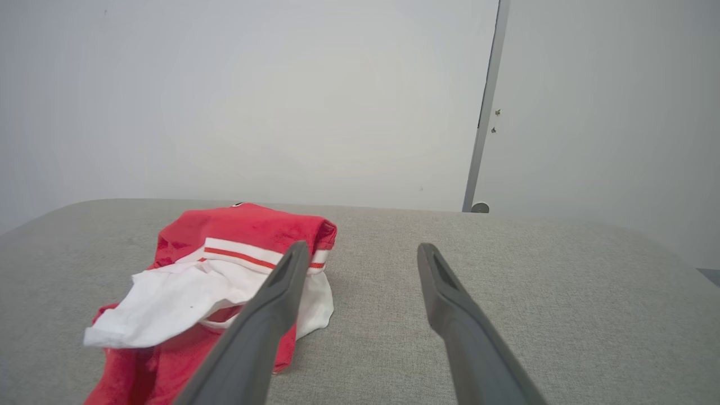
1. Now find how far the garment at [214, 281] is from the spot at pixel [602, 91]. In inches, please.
29.2
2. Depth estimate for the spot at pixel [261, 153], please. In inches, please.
25.5
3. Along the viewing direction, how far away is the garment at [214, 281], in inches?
7.4
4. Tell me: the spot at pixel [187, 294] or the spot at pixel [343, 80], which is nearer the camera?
spot at pixel [187, 294]
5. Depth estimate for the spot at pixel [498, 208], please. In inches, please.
27.5
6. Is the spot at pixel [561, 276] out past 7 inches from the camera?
Yes.
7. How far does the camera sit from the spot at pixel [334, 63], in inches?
21.4
